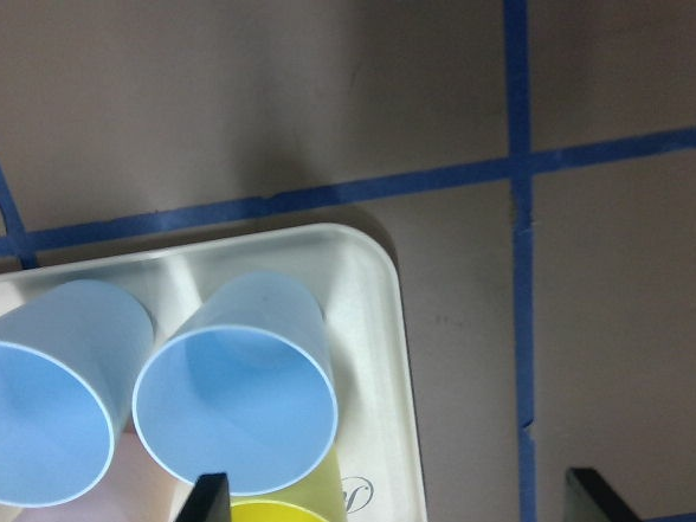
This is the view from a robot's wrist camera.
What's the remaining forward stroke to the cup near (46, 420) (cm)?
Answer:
Roughly 7.5 centimeters ahead of the tips.
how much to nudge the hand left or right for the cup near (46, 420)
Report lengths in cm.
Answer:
14.4 centimeters to the left or so.
